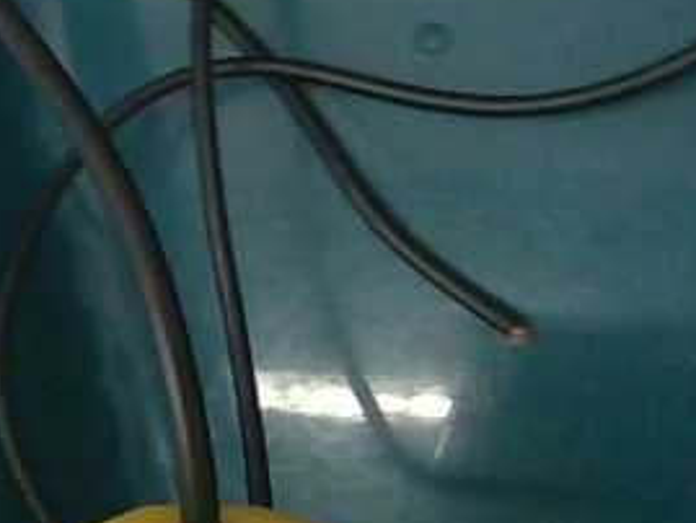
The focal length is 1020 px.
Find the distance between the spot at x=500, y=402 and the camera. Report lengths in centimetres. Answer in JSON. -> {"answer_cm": 15.7}
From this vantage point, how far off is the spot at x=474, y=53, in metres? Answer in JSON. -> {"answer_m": 0.157}
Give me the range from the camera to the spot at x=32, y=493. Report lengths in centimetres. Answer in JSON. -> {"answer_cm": 14.9}
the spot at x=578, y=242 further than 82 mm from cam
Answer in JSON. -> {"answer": true}
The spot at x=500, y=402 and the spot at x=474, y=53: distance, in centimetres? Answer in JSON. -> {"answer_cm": 5.2}
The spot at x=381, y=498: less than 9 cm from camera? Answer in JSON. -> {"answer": false}
